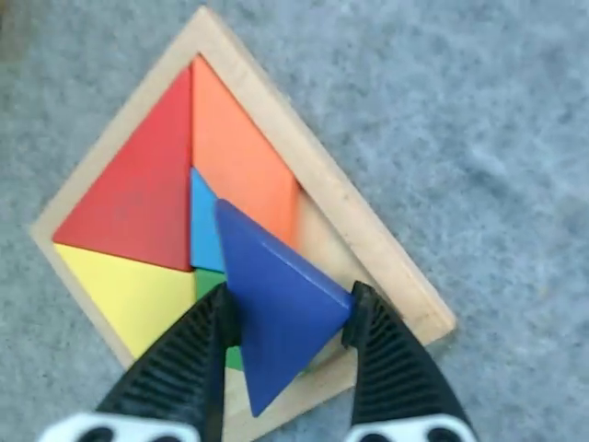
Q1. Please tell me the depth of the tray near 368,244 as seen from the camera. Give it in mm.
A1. approximately 120 mm

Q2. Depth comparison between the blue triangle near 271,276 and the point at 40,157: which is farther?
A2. the point at 40,157

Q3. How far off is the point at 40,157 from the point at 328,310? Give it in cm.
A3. approximately 14.6 cm

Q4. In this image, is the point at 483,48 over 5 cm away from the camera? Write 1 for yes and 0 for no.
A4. 1

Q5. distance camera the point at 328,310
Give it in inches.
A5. approximately 4.4 in

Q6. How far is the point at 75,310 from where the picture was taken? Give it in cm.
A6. approximately 19.1 cm

